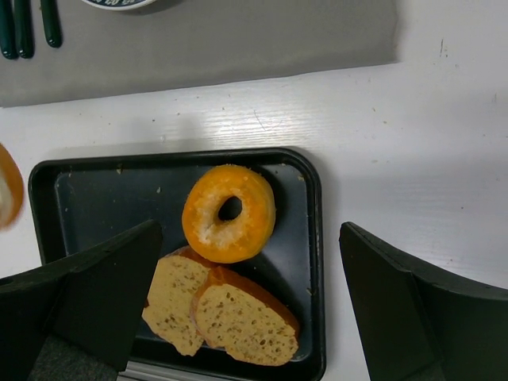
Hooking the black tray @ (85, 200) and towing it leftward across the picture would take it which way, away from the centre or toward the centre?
away from the centre
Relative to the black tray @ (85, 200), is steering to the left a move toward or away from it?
toward
